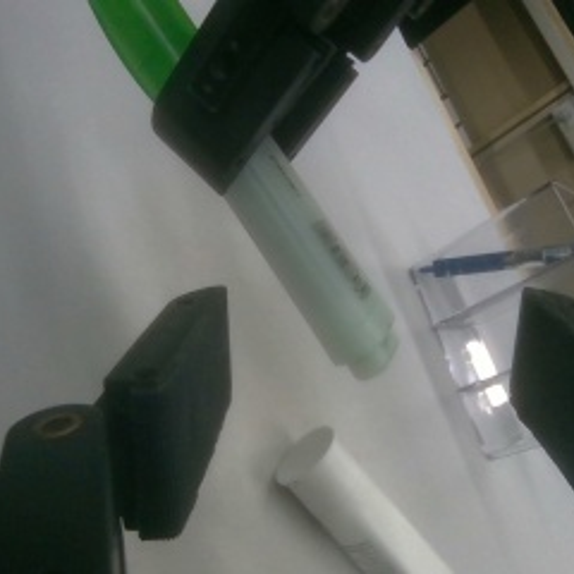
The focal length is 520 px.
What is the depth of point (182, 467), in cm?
7.2
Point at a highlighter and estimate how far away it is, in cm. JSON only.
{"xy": [316, 257], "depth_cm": 12.5}
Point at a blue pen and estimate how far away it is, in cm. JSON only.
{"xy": [546, 254], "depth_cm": 27.6}
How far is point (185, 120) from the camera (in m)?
0.112
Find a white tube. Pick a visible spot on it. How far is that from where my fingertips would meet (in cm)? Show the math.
Where the fingertips would meet: pixel (365, 327), depth ≈ 11.2 cm
White tube: pixel (352, 503), depth ≈ 18.0 cm
Ahead = object depth − fingertip depth = 18.0 − 11.2 = 6.8 cm
Right of the fingertips ≈ 0.1 cm
Down from the fingertips ≈ 6.6 cm
Distance = √(ahead² + right² + down²) = √(6.8² + 0.1² + 6.6²) = 9.5 cm
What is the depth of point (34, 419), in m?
0.064
